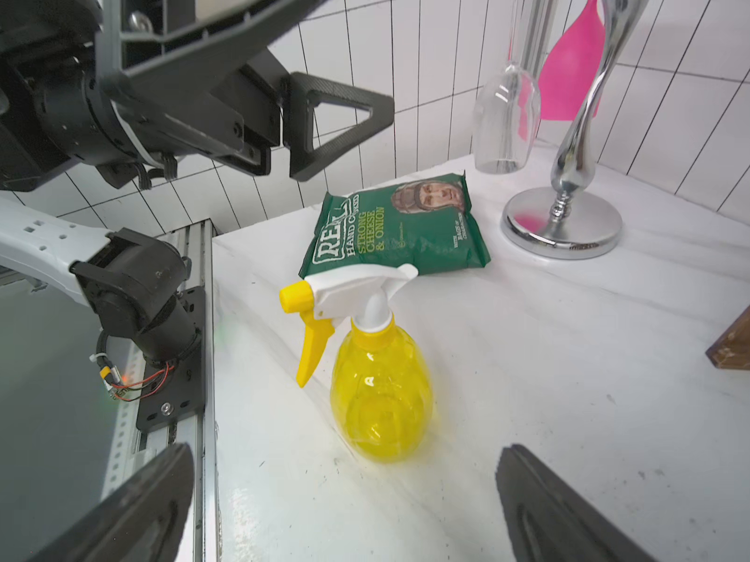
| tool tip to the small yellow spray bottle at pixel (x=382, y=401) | 14.6 cm |
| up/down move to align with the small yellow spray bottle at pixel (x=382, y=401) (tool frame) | down 9.2 cm |
